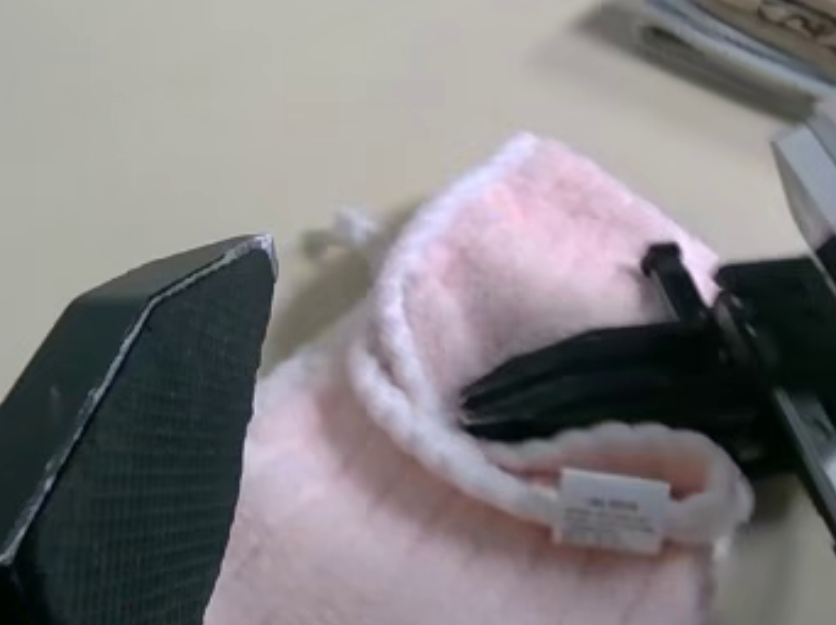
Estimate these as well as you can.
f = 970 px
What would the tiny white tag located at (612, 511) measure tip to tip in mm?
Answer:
27 mm
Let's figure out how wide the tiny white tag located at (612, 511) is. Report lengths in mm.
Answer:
17 mm
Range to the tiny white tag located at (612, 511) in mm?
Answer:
231 mm
